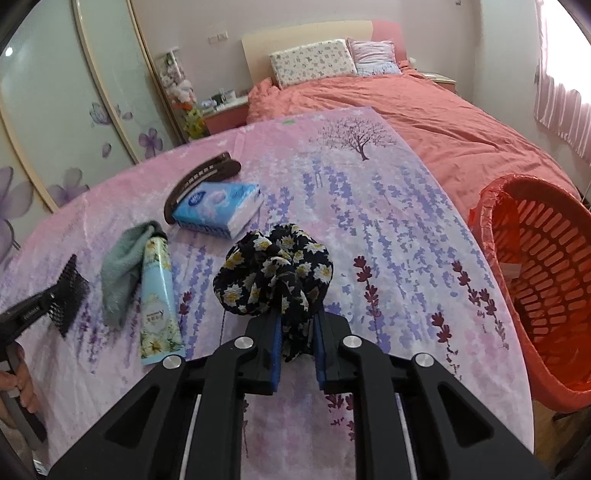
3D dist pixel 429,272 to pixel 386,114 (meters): 1.11
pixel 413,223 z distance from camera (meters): 0.17
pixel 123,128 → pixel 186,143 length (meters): 0.94
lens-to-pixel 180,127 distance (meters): 1.98
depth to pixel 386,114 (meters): 0.98
